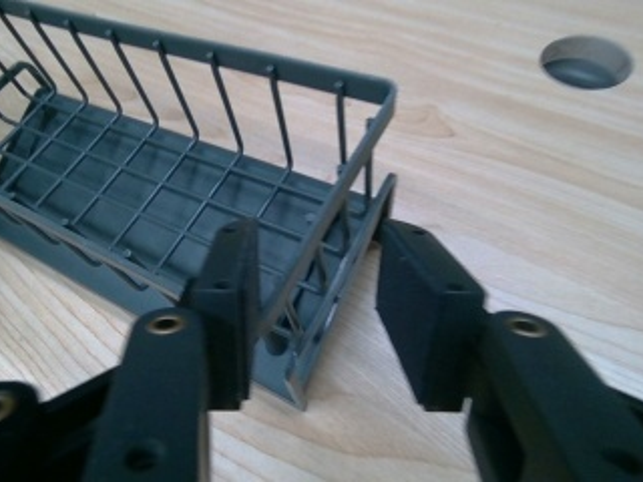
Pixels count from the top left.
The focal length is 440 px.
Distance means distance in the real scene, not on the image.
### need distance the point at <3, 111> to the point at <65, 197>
0.147 meters

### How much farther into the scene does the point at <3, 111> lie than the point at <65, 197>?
0.079 meters

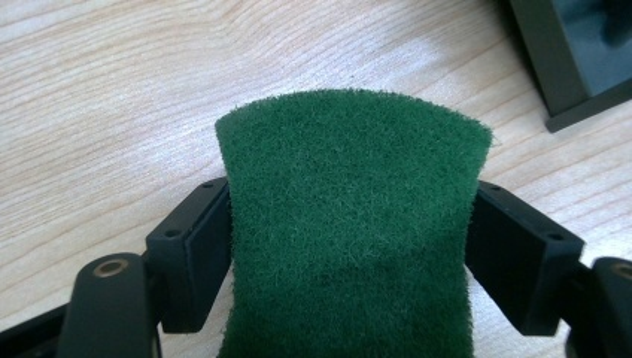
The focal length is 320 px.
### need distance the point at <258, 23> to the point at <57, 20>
0.079 meters

